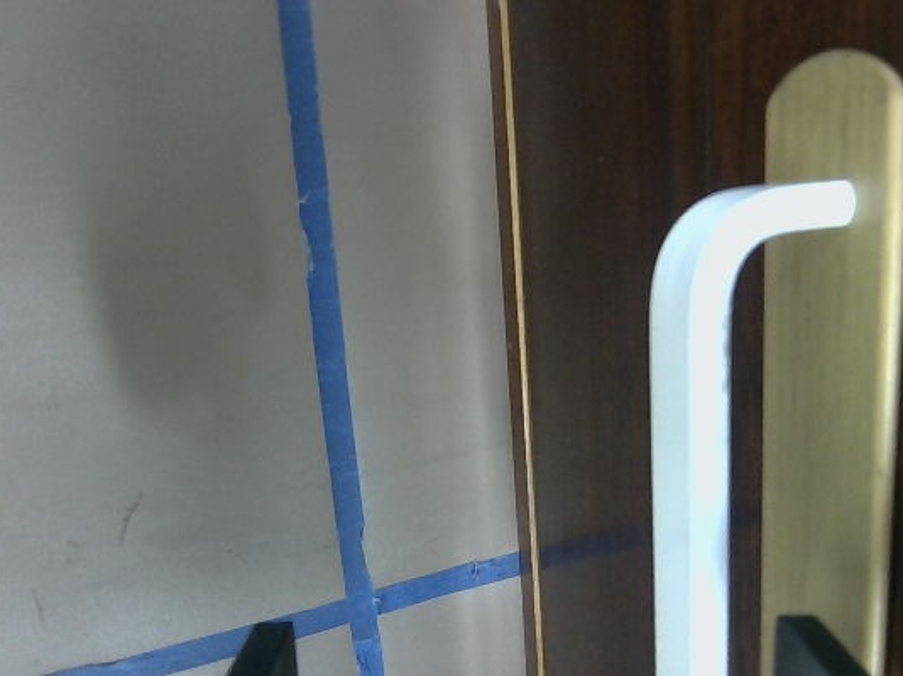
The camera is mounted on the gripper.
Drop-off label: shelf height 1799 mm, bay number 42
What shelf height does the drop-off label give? 1799 mm
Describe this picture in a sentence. A close view of a dark brown wooden panel with a white handle on a gold-coloured plate, next to a pale grey surface marked with strips of tape.
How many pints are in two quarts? Four pints
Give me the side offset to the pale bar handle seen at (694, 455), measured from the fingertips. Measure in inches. 1in right.
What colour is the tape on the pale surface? Blue
